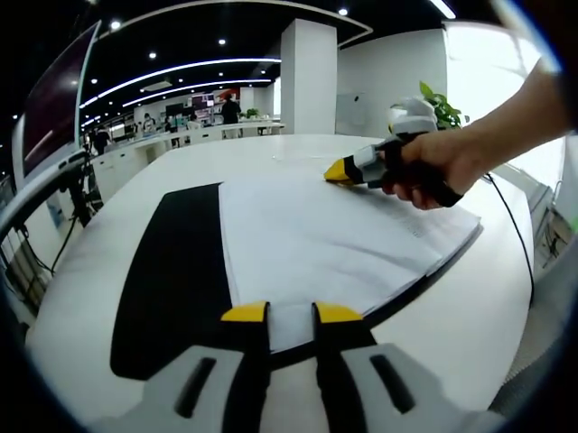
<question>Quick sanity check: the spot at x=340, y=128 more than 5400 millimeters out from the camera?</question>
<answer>No.</answer>
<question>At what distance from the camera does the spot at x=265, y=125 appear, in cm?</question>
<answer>222.2 centimeters.</answer>
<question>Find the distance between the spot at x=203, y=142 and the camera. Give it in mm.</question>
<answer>1961 millimeters.</answer>
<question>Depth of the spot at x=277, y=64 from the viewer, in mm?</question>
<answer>4619 millimeters.</answer>
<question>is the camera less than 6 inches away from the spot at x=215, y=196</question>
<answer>No.</answer>
